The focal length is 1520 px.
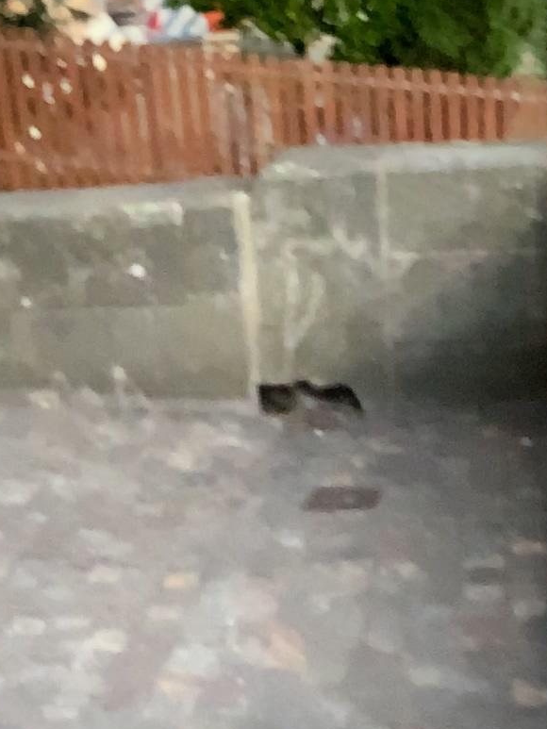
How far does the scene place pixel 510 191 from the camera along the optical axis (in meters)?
5.00

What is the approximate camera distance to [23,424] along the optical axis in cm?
502

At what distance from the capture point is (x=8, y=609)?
3.57m

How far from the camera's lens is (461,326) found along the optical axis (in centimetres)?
498

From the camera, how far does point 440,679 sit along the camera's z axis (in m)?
3.08

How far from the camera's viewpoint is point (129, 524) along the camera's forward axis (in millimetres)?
4080

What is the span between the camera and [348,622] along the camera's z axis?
338 centimetres
